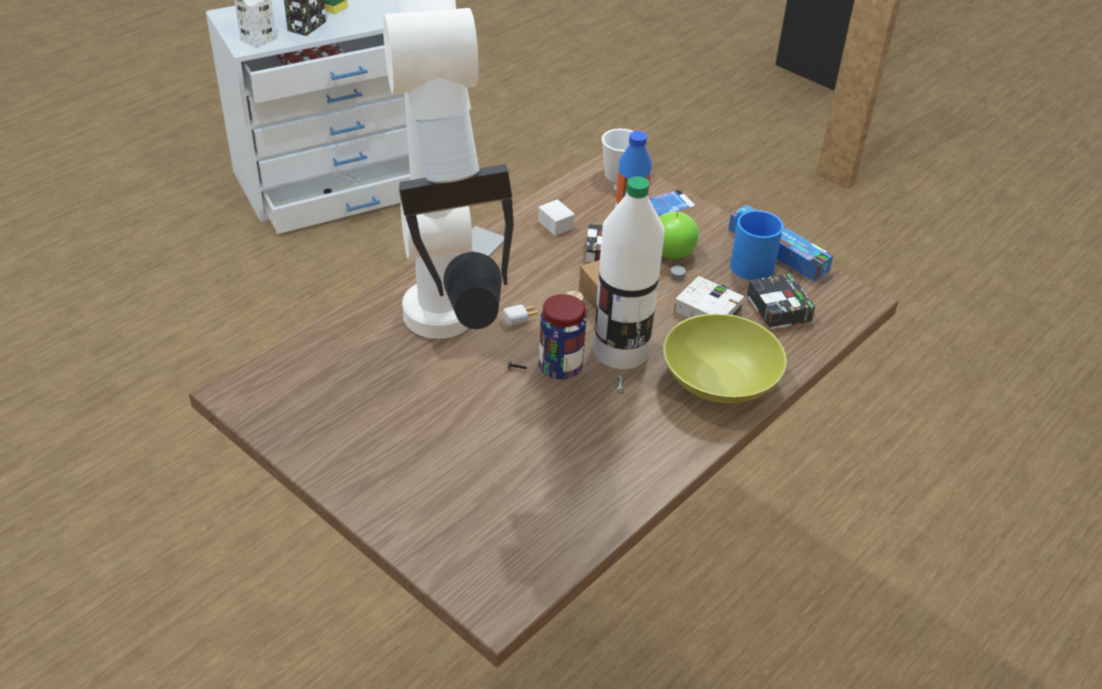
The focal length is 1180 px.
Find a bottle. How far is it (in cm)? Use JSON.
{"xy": [628, 279], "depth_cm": 168.0}
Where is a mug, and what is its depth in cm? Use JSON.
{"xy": [756, 244], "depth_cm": 192.0}
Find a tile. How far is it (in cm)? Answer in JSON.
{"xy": [485, 241], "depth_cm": 201.6}
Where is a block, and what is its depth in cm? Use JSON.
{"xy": [556, 217], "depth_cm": 202.6}
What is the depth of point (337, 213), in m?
3.58
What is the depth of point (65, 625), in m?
2.51
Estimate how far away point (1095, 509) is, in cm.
286.1
